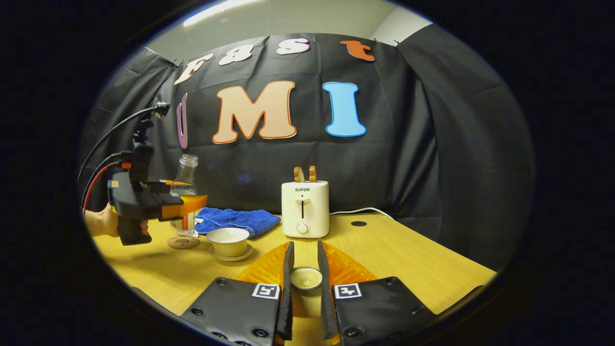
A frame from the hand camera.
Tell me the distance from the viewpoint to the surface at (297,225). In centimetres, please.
37.8 cm.
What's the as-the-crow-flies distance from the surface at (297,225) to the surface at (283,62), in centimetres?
The distance is about 83.3 cm.
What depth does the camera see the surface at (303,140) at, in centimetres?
Depth: 59.8 cm.
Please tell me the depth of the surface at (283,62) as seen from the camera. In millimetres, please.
The surface at (283,62) sits about 570 mm away.
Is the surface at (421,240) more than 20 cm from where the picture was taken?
yes
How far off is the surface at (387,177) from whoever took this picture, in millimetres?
The depth is 576 mm.
